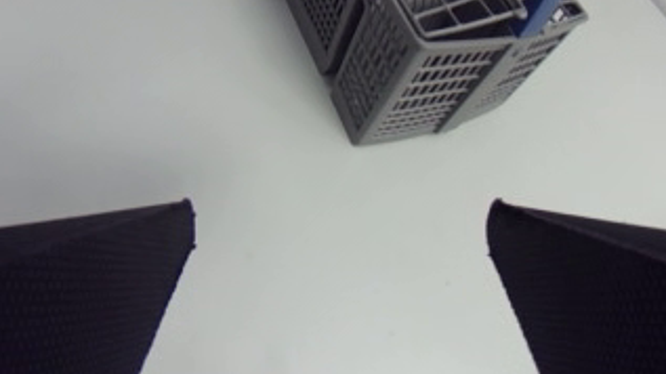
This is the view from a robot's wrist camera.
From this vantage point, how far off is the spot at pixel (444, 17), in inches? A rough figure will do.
9 inches.
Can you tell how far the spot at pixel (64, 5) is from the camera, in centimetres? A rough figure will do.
31 centimetres.
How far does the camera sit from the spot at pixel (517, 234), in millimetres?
92 millimetres.
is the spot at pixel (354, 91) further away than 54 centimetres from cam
Nope.
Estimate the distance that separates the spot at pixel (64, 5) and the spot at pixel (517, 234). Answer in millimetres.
364 millimetres.
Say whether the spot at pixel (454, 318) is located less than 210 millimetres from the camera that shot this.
Nope.
